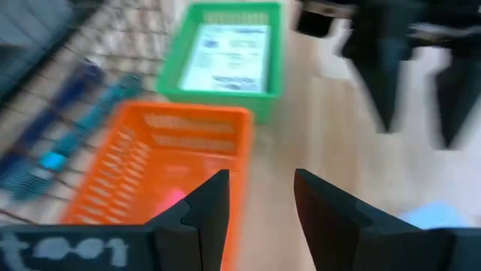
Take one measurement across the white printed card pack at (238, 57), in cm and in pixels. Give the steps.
Real span ~ 8.5 cm
Edge pixels: (190, 56), (267, 59)
Apparent span = sqrt((267 - 190)**2 + (59 - 56)**2) = 77 px
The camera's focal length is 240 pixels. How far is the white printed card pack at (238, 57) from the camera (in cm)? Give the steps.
Distance from the camera = focal length * real span / apparent span = 240 * 8.5 / 77 = 26.5 cm
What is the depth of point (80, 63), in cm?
33.1
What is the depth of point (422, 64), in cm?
29.6
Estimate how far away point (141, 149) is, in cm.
21.8
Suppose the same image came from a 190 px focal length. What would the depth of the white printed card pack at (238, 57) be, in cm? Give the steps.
Distance from the camera = focal length * real span / apparent span = 190 * 8.5 / 77 = 21.0 cm
